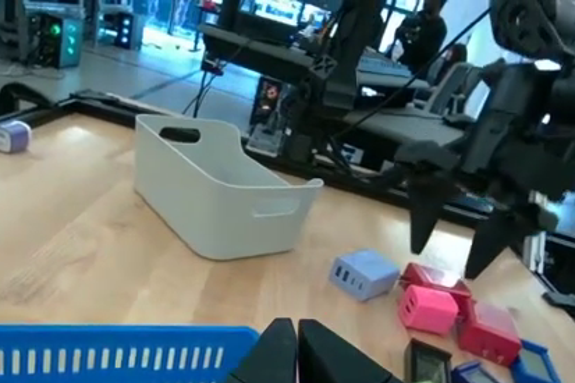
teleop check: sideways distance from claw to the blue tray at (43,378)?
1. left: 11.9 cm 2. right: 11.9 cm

1. left: 11.9 cm

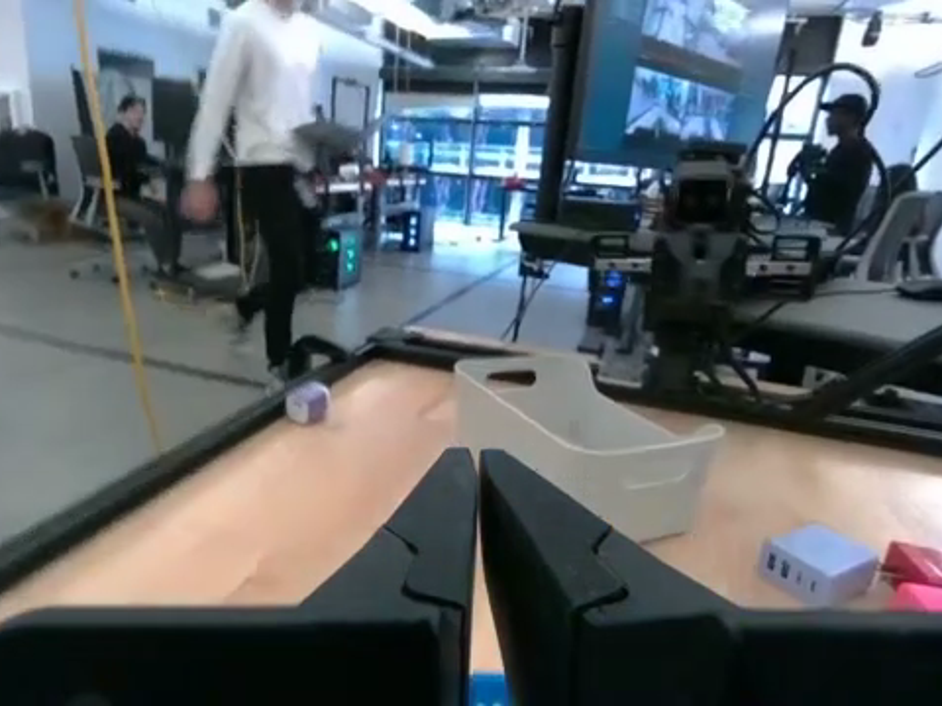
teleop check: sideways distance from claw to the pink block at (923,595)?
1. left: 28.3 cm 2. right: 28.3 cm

2. right: 28.3 cm

